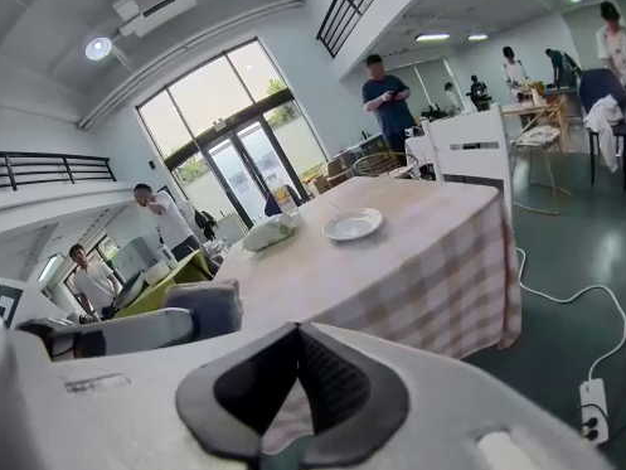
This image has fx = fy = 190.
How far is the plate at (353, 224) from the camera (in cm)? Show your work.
Real size ≈ 13.3 cm
Edges: (325, 234), (382, 215)
Size in the image = √((382 − 325)² + (234 − 215)²) = 60 px
Distance = focal length × real size / size in the image = 190 × 13.3 / 60 = 42.1 cm
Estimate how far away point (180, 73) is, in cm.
334.7
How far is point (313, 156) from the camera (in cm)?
428.6
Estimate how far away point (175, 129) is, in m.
3.707
